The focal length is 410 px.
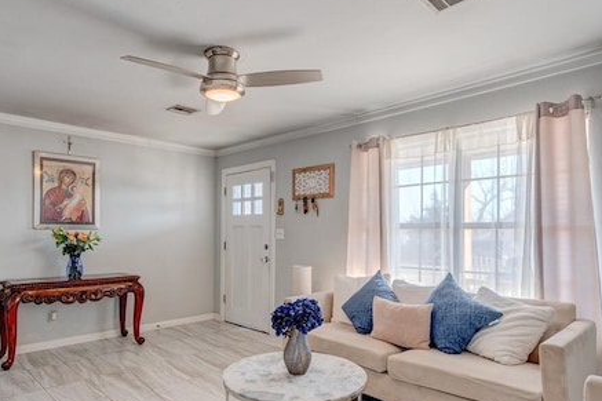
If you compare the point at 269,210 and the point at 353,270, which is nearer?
the point at 353,270

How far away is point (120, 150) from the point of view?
4860 mm

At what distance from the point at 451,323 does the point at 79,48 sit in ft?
9.89

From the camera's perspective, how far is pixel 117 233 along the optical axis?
4.75 m

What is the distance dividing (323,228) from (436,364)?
7.06 feet

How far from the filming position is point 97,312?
450 cm

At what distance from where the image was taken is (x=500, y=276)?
10.2ft

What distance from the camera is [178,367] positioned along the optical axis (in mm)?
3618

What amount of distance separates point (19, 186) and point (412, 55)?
390cm

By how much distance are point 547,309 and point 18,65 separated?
12.8 ft

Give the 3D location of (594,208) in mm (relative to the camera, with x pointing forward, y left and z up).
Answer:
(2735, -1903, -63)

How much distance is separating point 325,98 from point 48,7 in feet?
7.04

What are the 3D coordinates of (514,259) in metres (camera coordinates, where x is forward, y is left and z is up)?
(3.07, -1.58, -0.45)

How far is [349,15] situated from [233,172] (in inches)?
137

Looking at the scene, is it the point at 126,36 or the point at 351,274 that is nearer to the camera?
the point at 126,36

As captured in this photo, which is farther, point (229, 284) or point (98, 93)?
point (229, 284)

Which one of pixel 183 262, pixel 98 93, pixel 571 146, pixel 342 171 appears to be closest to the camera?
pixel 571 146

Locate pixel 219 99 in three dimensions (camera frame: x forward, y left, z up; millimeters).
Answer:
(2640, 523, 634)

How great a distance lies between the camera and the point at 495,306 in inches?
112

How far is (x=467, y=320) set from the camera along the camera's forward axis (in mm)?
2733

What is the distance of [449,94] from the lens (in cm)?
348

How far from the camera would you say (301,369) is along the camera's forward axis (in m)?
2.11

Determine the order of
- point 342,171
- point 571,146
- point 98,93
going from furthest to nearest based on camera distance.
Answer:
1. point 342,171
2. point 98,93
3. point 571,146
